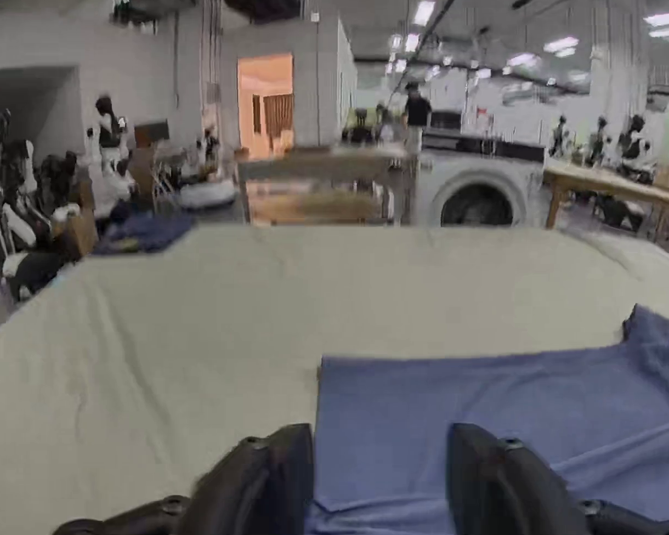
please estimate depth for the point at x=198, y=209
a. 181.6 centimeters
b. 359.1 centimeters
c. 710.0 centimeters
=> b.
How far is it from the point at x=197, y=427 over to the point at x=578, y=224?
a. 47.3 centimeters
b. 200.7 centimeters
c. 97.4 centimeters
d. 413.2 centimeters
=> d.
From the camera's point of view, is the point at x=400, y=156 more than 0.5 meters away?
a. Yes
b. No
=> a.
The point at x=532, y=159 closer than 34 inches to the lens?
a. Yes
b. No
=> b.
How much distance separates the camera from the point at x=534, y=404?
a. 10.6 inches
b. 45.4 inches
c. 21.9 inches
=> a.
